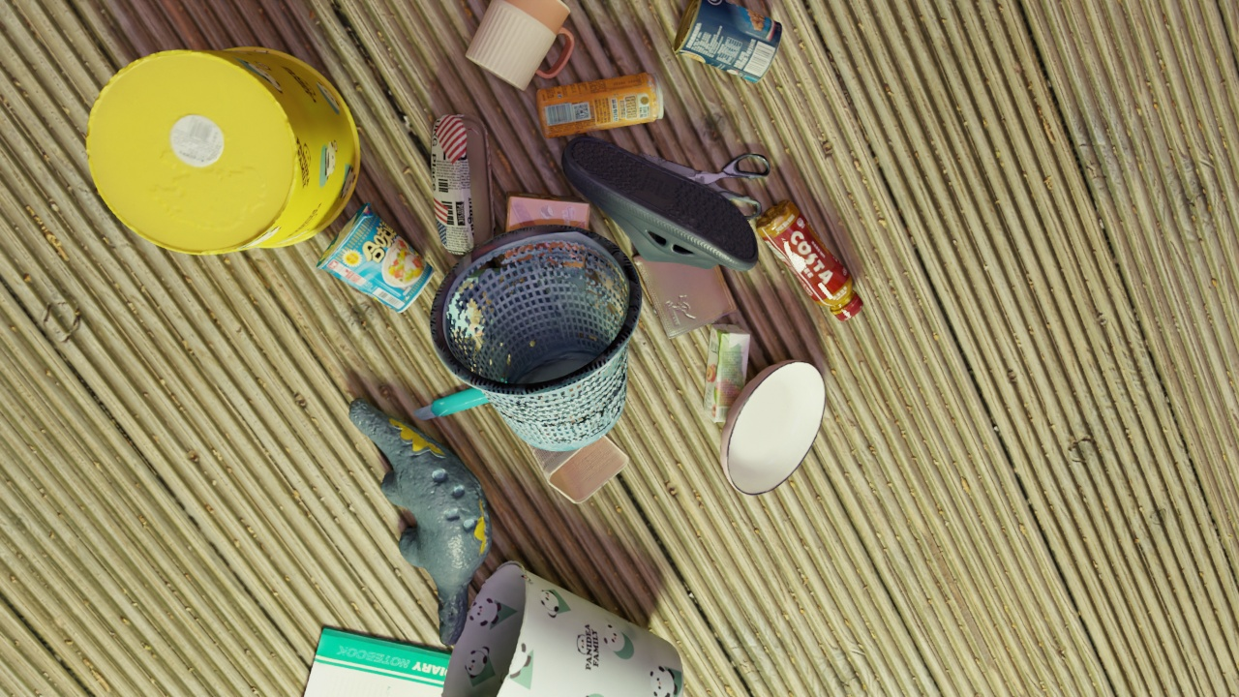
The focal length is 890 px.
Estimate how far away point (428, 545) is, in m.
1.094
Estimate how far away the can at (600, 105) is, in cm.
106.1
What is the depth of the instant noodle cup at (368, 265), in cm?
105.4
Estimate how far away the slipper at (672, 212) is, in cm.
108.9
